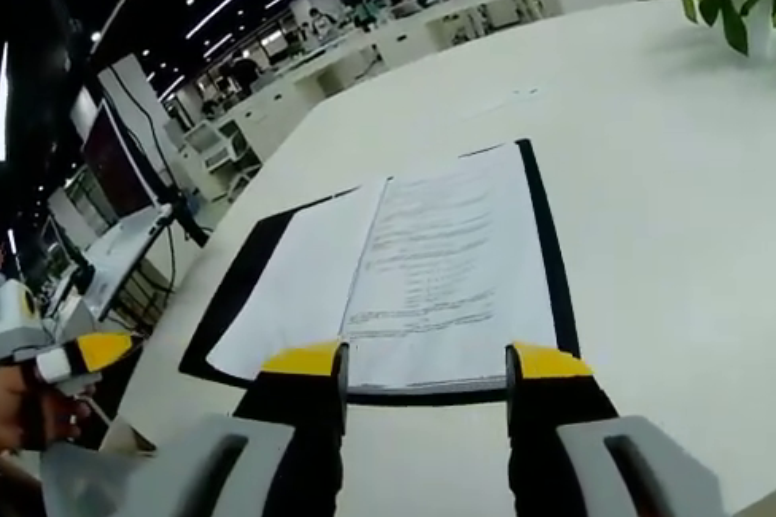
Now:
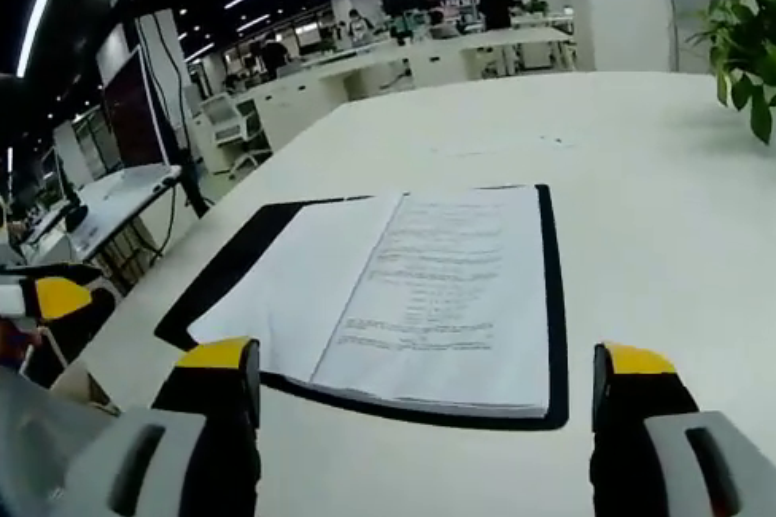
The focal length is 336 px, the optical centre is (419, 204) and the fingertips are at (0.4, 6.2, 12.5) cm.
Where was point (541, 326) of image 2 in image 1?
[540, 282]
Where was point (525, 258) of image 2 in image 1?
[515, 216]
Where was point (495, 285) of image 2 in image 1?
[488, 250]
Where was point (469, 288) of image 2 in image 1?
[464, 259]
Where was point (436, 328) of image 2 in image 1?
[435, 307]
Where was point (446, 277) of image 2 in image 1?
[439, 253]
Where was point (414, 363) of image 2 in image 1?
[418, 346]
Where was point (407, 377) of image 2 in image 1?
[414, 362]
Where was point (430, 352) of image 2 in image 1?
[432, 332]
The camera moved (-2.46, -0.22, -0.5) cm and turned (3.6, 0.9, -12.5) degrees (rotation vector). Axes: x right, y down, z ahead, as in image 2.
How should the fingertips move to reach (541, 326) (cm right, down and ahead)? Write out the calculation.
In image 1: (540, 282)
Lens distortion: too large to triangulate
Estimated depth ~ 23.8 cm
Right of the camera ~ 9.5 cm
Down from the camera ~ 9.5 cm
Offset = (right, down, depth) - fingertips = (9.5, 9.5, 23.8) - (0.4, 6.2, 12.5) = (9.1, 3.3, 11.3) cm
Would closing now pinch that exact spot? no
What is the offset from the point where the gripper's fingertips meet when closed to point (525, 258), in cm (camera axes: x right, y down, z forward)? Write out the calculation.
In image 1: (515, 216)
Lens distortion: too large to triangulate
Estimated depth ~ 31.1 cm
Right of the camera ~ 10.2 cm
Down from the camera ~ 5.2 cm
Offset = (right, down, depth) - fingertips = (10.2, 5.2, 31.1) - (0.4, 6.2, 12.5) = (9.8, -1.0, 18.6) cm
Would closing now pinch that exact spot? no
